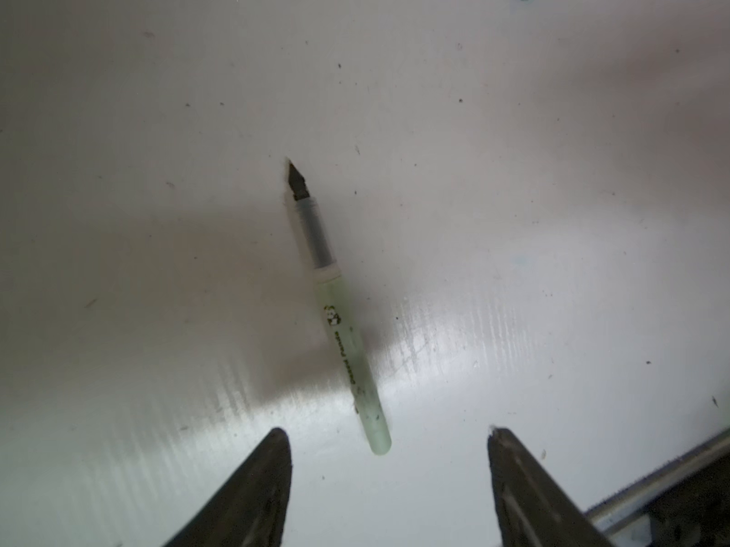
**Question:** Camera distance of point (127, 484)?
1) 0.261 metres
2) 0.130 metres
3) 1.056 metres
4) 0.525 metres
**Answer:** 2

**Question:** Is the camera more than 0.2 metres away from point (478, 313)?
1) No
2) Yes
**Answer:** 1

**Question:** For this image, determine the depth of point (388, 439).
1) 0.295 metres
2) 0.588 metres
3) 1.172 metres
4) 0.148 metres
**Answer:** 4

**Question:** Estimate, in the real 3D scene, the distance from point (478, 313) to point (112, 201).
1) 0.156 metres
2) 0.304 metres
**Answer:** 1

